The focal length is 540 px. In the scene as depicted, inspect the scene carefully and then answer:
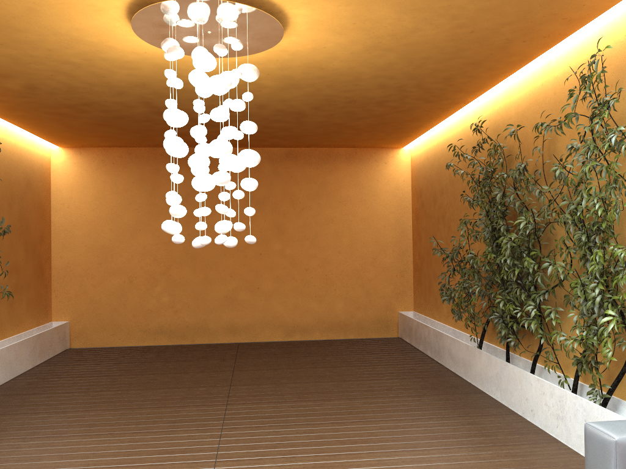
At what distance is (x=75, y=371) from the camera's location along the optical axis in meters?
6.48

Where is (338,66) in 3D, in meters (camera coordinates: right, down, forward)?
(0.22, -1.43, 4.61)

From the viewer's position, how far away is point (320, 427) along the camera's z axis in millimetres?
4356

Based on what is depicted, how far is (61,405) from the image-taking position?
508cm

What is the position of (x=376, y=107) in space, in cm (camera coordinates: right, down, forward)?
(70, -142, 602)

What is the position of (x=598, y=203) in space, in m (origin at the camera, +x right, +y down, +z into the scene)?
(1.75, -0.19, 3.32)

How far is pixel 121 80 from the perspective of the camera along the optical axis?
4922mm

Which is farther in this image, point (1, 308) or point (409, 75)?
point (1, 308)

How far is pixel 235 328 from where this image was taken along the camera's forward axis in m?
8.31

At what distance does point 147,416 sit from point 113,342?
373cm

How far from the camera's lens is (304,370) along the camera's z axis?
632 centimetres

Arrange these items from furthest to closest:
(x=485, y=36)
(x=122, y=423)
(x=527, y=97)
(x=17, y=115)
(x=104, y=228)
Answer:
1. (x=104, y=228)
2. (x=17, y=115)
3. (x=527, y=97)
4. (x=122, y=423)
5. (x=485, y=36)

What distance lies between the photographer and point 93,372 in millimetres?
6396

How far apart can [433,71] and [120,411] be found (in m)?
4.13

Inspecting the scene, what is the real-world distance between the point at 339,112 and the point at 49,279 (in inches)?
196

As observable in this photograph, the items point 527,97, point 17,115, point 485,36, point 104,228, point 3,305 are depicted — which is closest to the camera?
point 485,36

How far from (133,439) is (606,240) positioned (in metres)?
3.66

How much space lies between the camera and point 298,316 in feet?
27.6

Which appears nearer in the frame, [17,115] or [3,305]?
[17,115]

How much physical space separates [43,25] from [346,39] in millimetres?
2102

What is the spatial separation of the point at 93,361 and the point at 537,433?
5.43 m

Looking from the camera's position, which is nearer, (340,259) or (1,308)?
(1,308)

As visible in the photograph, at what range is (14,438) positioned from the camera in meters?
4.21
